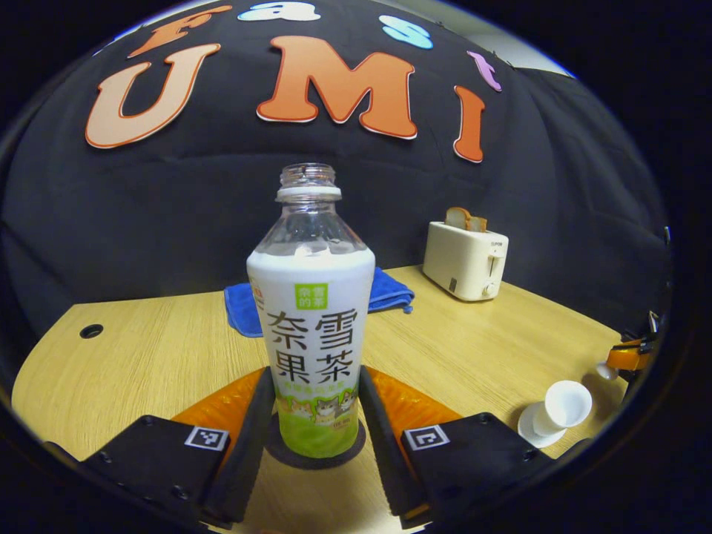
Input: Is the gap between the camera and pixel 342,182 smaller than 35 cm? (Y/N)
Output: N
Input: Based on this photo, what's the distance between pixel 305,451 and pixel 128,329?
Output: 39.4 cm
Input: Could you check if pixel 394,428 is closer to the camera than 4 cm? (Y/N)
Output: N
